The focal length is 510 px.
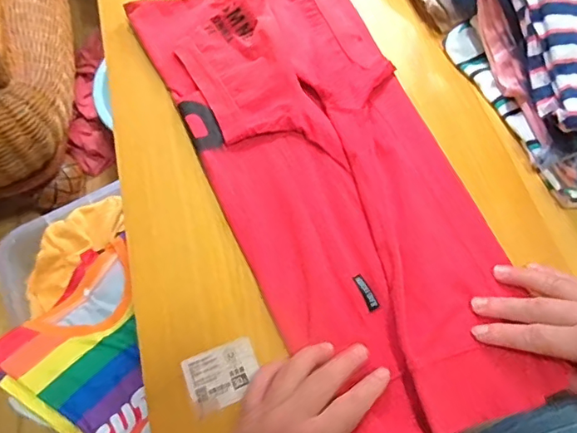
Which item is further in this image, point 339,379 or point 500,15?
point 500,15

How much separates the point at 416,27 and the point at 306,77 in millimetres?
169

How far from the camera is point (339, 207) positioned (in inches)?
18.65

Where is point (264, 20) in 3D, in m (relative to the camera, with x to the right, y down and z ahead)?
(-0.023, -0.217, 0.579)

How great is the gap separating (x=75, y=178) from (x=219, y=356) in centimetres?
72.7

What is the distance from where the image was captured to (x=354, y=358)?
400 millimetres

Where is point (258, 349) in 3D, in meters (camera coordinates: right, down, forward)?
(-0.023, 0.113, 0.427)

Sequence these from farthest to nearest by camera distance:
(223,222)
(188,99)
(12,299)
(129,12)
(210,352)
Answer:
1. (12,299)
2. (129,12)
3. (188,99)
4. (223,222)
5. (210,352)

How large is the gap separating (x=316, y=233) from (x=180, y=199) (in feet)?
0.457

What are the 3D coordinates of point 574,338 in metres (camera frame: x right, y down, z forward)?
(0.215, 0.092, 0.360)

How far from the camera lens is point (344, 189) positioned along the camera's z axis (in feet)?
1.578

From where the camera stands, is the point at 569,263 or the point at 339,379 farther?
the point at 569,263

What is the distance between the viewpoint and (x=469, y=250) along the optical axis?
441 millimetres

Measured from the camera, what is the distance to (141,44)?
1.976 ft

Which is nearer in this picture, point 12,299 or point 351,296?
point 351,296

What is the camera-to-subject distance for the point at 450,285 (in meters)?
0.428

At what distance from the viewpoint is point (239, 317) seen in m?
0.441

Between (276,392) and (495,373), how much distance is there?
174mm

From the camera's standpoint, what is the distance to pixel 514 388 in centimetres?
38.1

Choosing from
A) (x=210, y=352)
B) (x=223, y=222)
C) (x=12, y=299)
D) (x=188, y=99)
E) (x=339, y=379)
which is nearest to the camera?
(x=339, y=379)

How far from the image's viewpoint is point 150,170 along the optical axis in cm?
52.6

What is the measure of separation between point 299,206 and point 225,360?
0.508 ft

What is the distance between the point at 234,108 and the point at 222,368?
26.7 cm
